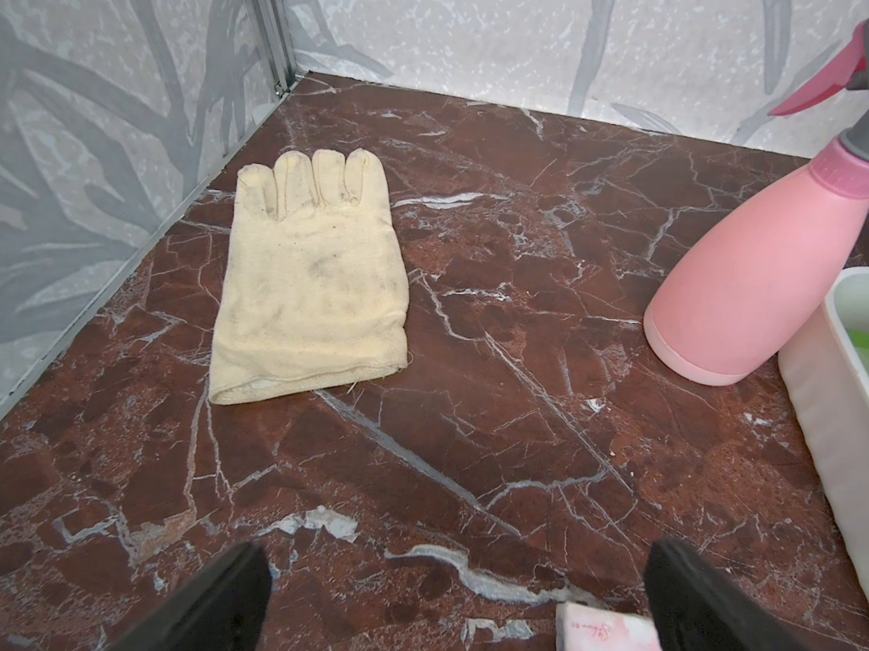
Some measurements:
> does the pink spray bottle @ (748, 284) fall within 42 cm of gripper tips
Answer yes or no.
Yes.
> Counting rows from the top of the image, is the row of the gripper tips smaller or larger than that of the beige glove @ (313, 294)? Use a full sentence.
The row number is larger for the gripper tips.
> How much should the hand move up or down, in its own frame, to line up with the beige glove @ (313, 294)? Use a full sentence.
The up/down move of the end effector in its own frame that lines it up with the beige glove @ (313, 294) is 25 mm down.
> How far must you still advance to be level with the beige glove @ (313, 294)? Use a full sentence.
The remaining forward travel before the fingers are even with the beige glove @ (313, 294) is 224 mm.
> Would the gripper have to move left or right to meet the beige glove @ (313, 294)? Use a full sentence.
To bring the tool in line with the beige glove @ (313, 294), nudge it left.
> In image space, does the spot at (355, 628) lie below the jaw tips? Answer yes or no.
Yes.
